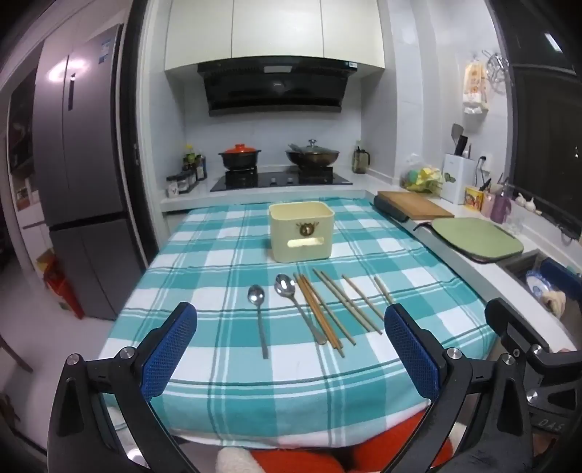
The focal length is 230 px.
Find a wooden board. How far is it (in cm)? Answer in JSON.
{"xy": [411, 204], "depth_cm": 79.2}
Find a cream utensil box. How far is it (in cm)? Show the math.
Pixel: (302, 227)
Opposite edges: (270, 233), (332, 230)
Size in the image = sqrt((332 - 270)^2 + (233 - 230)^2) = 62 px
Real size: about 15.9 cm
Depth = focal length * real size / size in the image = 230 * 15.9 / 62 = 59.0 cm
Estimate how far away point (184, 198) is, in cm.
99.8
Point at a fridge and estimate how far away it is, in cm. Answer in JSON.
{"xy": [112, 242], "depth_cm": 94.5}
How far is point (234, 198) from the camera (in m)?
1.01
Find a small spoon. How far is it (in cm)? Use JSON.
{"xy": [283, 283], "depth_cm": 48.3}
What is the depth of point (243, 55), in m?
0.85
